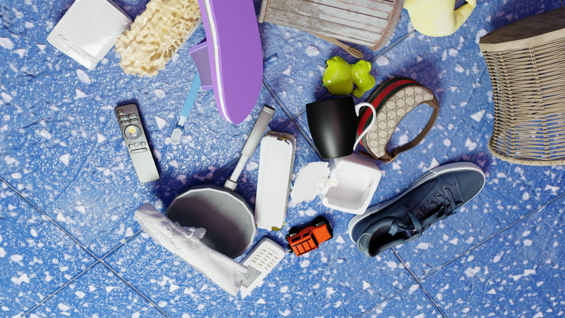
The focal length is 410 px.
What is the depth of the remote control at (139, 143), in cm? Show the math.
Edge pixels: (124, 104), (149, 181)
Actual span across the view ≈ 14.8 cm
Span in the image = √((149 - 124)² + (181 - 104)²) = 81 px
Distance = focal length · actual span / span in the image = 410 · 14.8 / 81 = 74.9 cm
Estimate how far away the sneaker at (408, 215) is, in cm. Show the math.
Edge pixels: (356, 245), (481, 169)
Actual span across the view ≈ 28.7 cm
Span in the image = √((481 - 356)² + (245 - 169)²) = 146 px
Distance = focal length · actual span / span in the image = 410 · 28.7 / 146 = 80.6 cm
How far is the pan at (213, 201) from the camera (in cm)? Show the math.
Edge pixels: (274, 108), (168, 219)
Actual span across the view ≈ 28.7 cm
Span in the image = √((274 - 168)² + (219 - 108)²) = 153 px
Distance = focal length · actual span / span in the image = 410 · 28.7 / 153 = 76.9 cm
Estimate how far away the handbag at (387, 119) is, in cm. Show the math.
Edge pixels: (420, 83), (370, 157)
Actual span across the view ≈ 16.5 cm
Span in the image = √((420 - 370)² + (157 - 83)²) = 89 px
Distance = focal length · actual span / span in the image = 410 · 16.5 / 89 = 76.0 cm
